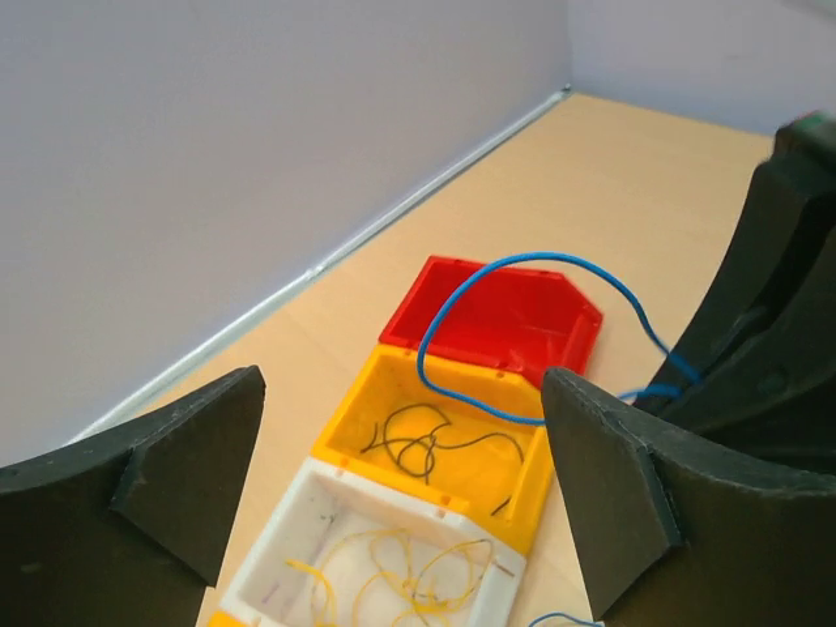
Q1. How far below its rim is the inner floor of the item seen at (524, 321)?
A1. About 3.0 inches

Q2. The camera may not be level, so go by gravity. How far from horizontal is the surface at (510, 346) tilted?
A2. About 1°

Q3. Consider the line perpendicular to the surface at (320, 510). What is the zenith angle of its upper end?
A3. About 90°

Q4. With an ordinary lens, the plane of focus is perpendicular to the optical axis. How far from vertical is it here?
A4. About 45°

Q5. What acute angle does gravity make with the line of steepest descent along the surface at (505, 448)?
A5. About 86°

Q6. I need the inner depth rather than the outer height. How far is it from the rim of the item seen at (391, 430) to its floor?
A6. About 2.9 inches

